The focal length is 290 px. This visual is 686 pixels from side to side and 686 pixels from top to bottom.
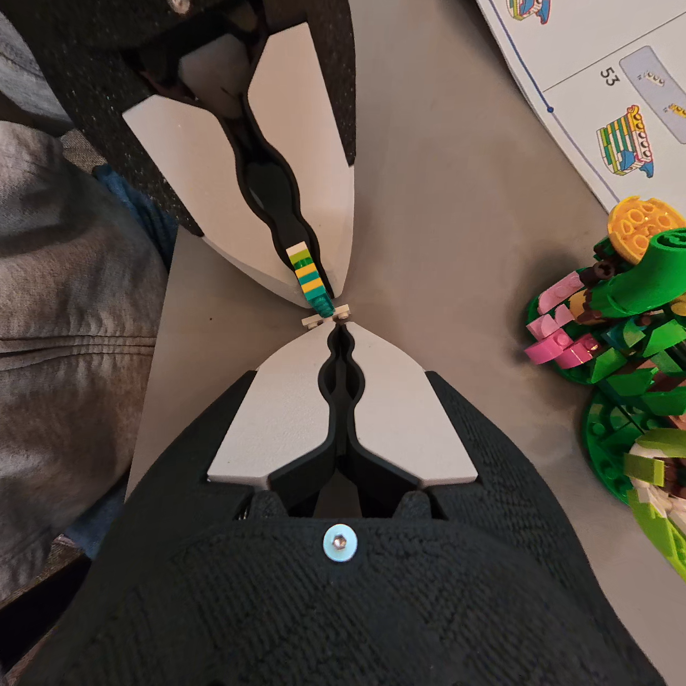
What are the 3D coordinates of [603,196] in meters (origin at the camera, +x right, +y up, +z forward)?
(0.128, 0.072, 0.141)

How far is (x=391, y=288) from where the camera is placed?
0.485 ft

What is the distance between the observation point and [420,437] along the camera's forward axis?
0.073 m

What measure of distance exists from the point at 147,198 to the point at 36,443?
0.241m

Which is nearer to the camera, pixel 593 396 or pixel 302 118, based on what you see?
pixel 302 118

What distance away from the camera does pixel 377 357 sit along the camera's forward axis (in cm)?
10.2

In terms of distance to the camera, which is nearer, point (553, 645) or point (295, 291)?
point (553, 645)

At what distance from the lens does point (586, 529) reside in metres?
0.125

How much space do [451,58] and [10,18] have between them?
0.184 metres

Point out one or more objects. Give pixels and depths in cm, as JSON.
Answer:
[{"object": "thin white plate", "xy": [343, 312], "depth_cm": 14.5}]

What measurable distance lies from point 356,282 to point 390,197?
50mm

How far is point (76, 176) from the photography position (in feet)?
0.703

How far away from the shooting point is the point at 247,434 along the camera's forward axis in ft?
0.243

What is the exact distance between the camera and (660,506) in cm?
10.0

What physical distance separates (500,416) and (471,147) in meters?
0.139

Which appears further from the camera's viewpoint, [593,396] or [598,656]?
[593,396]

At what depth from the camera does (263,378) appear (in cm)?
9.3

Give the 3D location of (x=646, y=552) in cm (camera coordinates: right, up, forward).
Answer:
(12.8, -8.9, 12.2)
